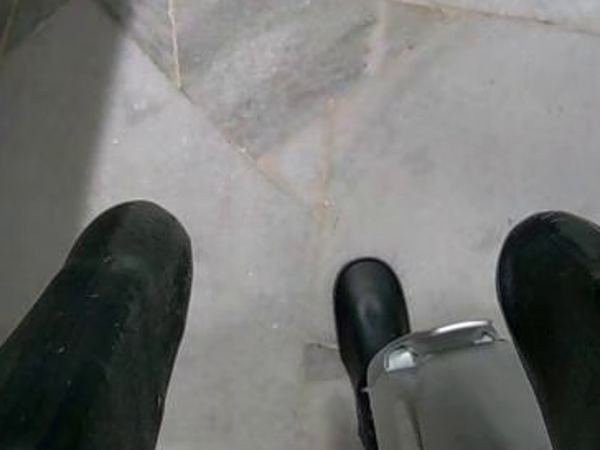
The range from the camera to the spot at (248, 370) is 67 cm.
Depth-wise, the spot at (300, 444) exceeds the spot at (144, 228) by 58 cm.
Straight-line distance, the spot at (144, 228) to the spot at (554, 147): 64 cm.
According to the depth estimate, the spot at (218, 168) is 67 cm from the camera.
